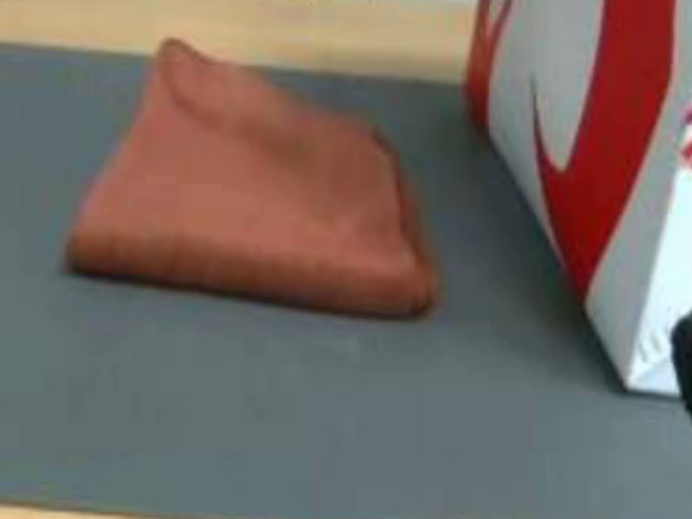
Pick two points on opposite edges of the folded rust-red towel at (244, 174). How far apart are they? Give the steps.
Physical size ≈ 14.1 cm
Edges: (112, 154), (416, 201)
Size in pixels = sqrt((416 - 112)^2 + (201 - 154)^2) = 308 px
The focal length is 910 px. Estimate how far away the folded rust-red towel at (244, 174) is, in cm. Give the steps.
Distance from the camera = focal length * physical size / size in pixels = 910 * 14.1 / 308 = 41.7 cm
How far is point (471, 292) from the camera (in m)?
0.39
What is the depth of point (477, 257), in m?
0.41
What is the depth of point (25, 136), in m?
0.49
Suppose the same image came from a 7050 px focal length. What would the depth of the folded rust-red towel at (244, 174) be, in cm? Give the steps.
Distance from the camera = focal length * physical size / size in pixels = 7050 * 14.1 / 308 = 322.7 cm
